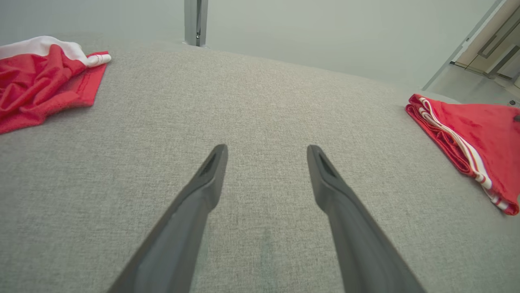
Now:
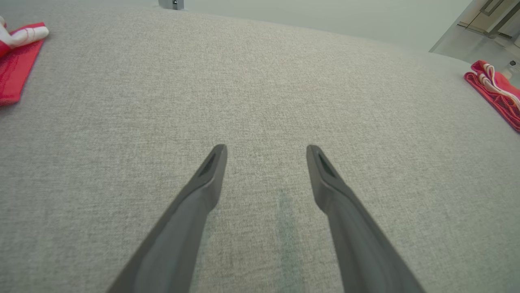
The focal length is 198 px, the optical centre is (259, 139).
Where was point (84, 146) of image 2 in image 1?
[140, 138]
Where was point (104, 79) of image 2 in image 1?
[153, 95]
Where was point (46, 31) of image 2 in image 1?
[109, 57]
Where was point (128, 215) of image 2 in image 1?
[169, 184]
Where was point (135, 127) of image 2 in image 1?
[175, 128]
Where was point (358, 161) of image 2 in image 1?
[335, 165]
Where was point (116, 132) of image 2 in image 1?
[162, 131]
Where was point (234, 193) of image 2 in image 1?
[242, 177]
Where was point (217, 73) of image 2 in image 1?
[233, 96]
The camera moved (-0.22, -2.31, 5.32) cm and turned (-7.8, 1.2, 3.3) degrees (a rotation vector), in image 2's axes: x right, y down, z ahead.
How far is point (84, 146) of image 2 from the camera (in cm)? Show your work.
Match in image 1: (140, 138)
Lens distortion: too large to triangulate
Estimated depth: about 12.0 cm
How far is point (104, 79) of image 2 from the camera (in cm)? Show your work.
Match in image 1: (153, 95)
Lens distortion: small
With the camera's turn undone = (153, 95) rotated by (7.8, -1.2, -3.3) degrees = (140, 72)
Parallax in x = 140 - 104 = 36 px
Pixels from centre = 140 - 259 = -119 px
Depth = (focal length * move right - pixels from centre * move ahead) / parallax = (198 * (-0.22) - (-119) * 5.32) / 36 = (-43.56 - (-633.08)) / 36 = 589.52 / 36 = 16.4 cm
